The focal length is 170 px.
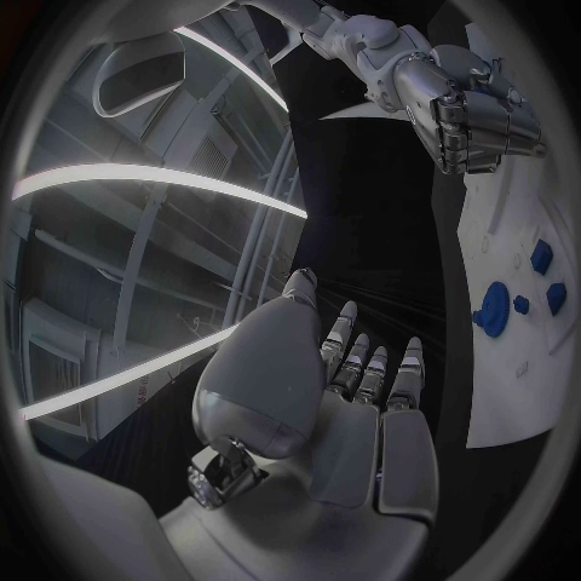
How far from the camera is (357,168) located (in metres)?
1.153

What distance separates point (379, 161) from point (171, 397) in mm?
1817

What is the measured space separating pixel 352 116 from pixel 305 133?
45.8 centimetres

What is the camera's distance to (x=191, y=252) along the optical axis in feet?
6.717

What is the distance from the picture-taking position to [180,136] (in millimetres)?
1630

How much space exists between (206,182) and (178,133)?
131.3cm

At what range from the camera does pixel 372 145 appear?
92.4 cm

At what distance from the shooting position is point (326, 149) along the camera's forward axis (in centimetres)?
117.9

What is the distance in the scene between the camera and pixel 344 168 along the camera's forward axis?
1.232 m

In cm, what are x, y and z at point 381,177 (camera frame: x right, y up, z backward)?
(71.3, 72.7, -107.6)

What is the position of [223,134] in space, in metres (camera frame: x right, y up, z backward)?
(-1.126, 2.023, -2.054)

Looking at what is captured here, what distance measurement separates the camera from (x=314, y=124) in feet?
3.407

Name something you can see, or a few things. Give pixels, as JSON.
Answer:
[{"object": "task board", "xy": [507, 375]}]

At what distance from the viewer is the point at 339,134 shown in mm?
1006

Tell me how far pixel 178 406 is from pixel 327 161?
5.796 feet
